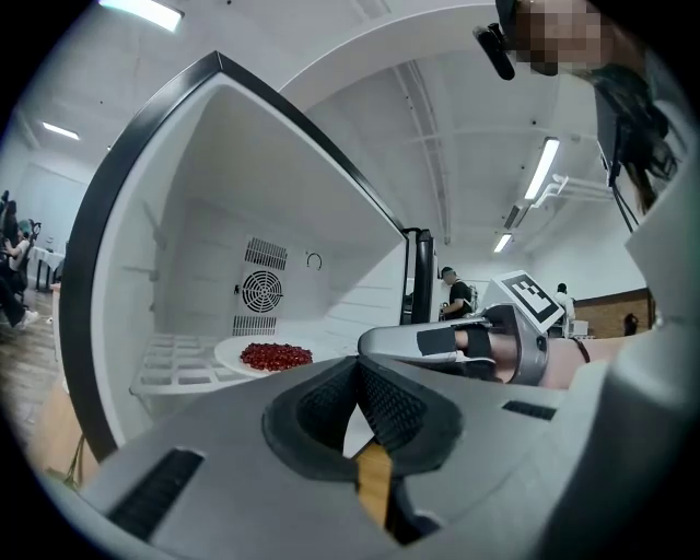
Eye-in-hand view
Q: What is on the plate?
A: There is a pile of small dark red pieces on it.
Q: Quick one: depth of the fan grille seen at [263, 292]?
A: 291 mm, roughly.
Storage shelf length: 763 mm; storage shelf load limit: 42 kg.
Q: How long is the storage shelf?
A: 763 mm.
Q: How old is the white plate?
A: I can't tell the plate's age from the photo.
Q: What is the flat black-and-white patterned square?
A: A square visual marker tag.
